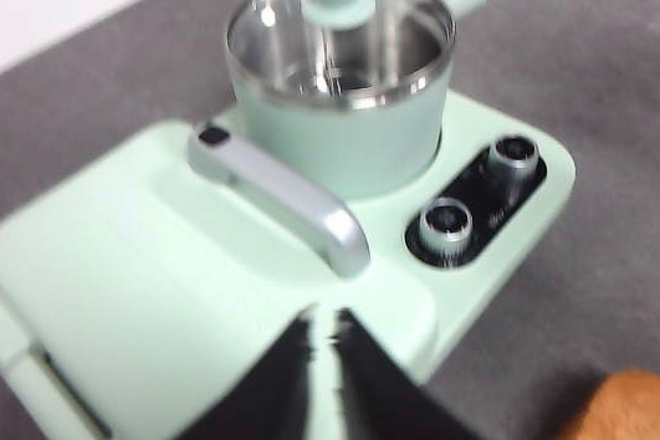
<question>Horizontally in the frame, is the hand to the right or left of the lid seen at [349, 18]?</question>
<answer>left</answer>
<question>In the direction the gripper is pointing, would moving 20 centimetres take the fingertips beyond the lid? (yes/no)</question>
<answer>no</answer>
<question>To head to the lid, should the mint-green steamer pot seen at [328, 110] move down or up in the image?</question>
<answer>up</answer>
